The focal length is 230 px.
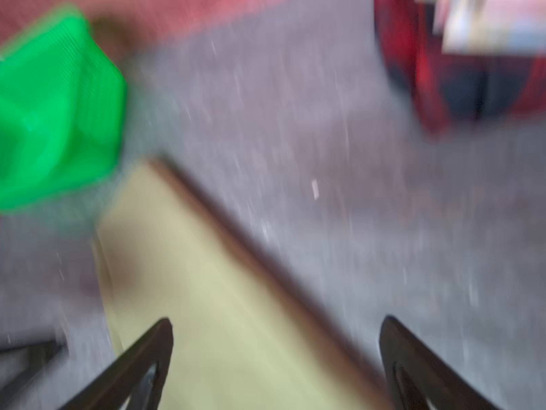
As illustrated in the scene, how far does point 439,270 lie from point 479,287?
0.03m

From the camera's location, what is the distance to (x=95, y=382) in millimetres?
67

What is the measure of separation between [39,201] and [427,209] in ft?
2.03

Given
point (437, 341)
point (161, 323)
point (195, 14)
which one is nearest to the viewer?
point (161, 323)

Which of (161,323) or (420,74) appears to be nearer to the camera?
(161,323)

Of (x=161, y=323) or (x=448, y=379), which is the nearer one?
(x=448, y=379)

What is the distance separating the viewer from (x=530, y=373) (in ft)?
0.55

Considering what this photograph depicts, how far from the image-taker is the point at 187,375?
0.25 metres

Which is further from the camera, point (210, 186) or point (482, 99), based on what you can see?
point (210, 186)

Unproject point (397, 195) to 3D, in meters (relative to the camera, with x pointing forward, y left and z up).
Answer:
(0.221, -0.120, 0.008)

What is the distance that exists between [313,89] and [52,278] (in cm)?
48.5

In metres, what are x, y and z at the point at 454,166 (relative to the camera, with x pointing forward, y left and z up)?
(0.209, -0.166, 0.033)

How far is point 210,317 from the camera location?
0.840 ft

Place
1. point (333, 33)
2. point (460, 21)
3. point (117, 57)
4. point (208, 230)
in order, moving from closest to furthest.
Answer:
1. point (460, 21)
2. point (208, 230)
3. point (333, 33)
4. point (117, 57)

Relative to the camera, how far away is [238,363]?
0.23 m

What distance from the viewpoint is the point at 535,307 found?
17.2cm

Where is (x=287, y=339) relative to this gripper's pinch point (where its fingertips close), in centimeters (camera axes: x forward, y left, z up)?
(12.4, -1.5, -7.0)

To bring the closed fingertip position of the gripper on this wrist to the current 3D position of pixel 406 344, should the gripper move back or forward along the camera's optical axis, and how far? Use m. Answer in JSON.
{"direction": "back", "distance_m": 0.018}

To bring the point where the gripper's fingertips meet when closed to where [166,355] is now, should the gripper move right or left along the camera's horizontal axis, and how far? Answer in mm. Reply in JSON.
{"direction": "left", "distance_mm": 42}

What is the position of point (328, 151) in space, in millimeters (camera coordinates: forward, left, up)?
(256, -62, 56)

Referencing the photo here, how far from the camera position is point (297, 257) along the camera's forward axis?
9.60 inches

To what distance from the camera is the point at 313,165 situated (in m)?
0.26

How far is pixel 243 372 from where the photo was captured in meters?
0.23

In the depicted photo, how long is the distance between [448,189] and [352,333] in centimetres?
14.9

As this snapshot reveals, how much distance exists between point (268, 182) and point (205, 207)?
0.09m

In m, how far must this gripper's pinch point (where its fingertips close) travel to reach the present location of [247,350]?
0.17

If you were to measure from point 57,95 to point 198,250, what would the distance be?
18.81 inches
